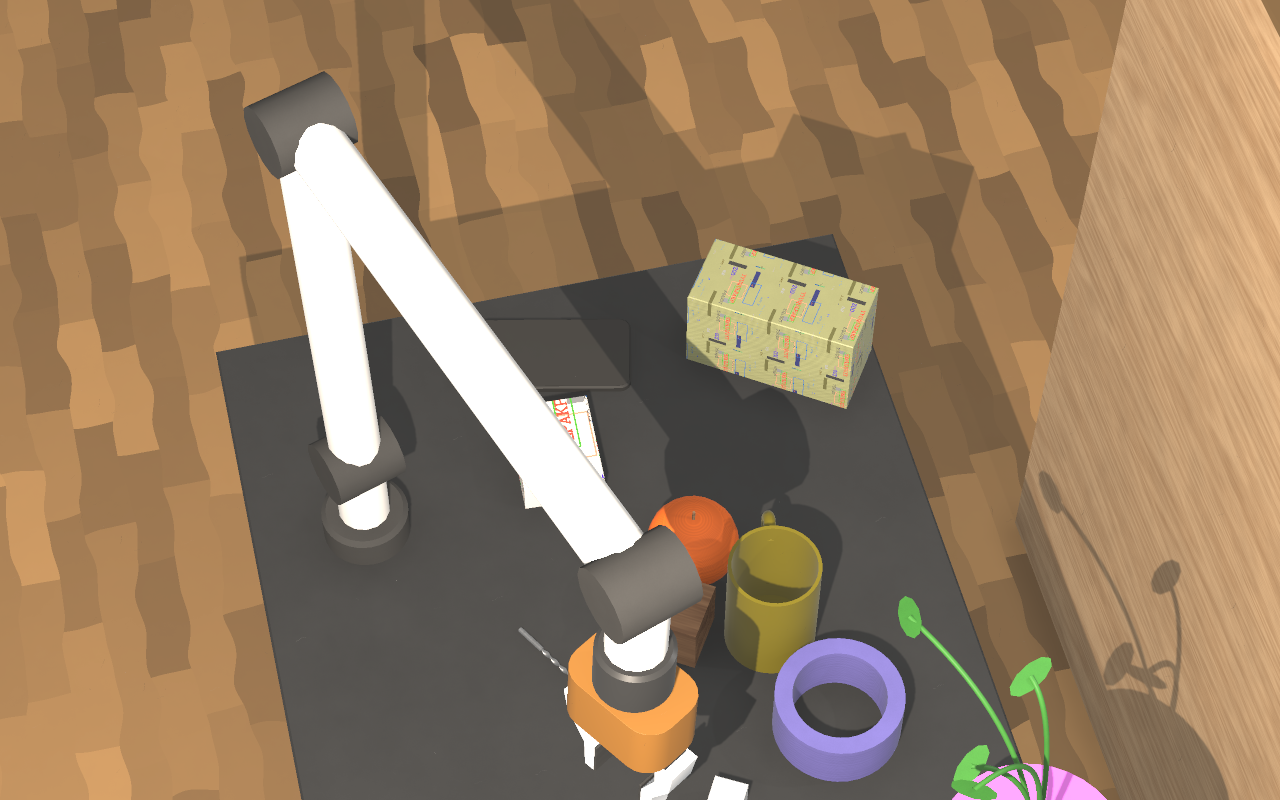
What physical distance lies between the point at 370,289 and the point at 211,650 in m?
0.507

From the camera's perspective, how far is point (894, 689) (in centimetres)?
219.7

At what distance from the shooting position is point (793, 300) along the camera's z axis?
236.3 cm

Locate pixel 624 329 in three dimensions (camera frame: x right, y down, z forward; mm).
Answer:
(-14, -63, 2449)

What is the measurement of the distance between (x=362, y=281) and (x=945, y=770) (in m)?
1.263

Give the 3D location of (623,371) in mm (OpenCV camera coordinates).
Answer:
(-14, -25, 2423)

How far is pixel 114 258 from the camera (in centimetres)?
326.7

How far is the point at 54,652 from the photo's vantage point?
116.62 inches

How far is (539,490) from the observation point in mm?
1785

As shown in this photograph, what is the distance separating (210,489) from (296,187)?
1.189 meters

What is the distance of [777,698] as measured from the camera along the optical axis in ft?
7.193

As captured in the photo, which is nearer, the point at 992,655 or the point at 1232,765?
the point at 1232,765

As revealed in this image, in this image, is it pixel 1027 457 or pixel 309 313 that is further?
pixel 1027 457

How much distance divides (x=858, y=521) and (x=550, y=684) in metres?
0.303

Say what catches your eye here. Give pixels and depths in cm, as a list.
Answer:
- box [780, 323]: 234.9 cm
- mug [771, 578]: 227.6 cm

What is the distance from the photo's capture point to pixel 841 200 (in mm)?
3320

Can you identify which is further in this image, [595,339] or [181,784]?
[181,784]

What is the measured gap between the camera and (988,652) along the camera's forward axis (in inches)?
116.72
